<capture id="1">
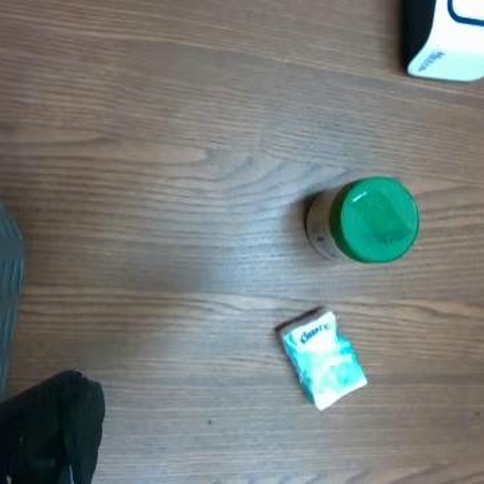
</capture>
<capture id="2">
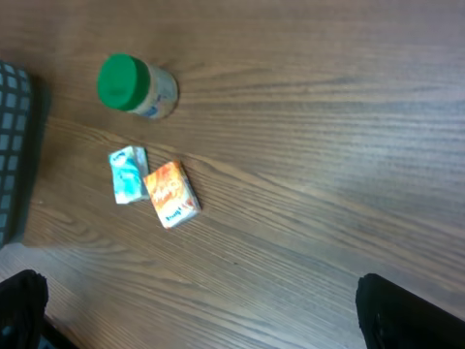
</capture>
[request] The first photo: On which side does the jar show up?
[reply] right
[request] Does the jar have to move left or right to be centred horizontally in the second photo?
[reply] right
